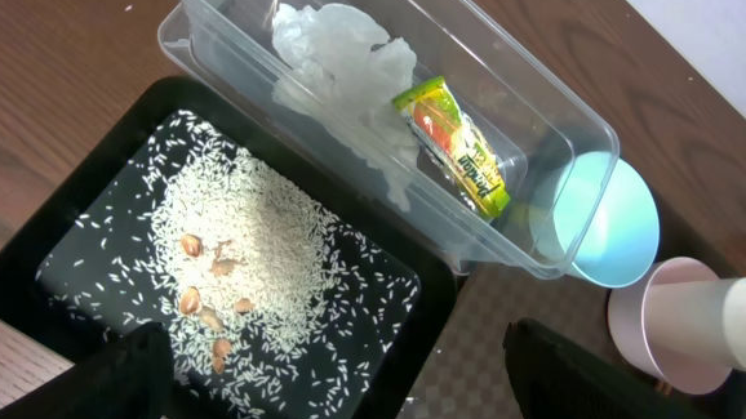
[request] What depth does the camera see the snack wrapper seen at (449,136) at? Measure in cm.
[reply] 36.0 centimetres.
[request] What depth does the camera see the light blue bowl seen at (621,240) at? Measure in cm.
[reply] 39.7 centimetres.
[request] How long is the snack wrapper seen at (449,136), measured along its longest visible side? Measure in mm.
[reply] 134 millimetres.
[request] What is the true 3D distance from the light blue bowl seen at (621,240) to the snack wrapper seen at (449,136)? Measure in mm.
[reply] 202 millimetres.
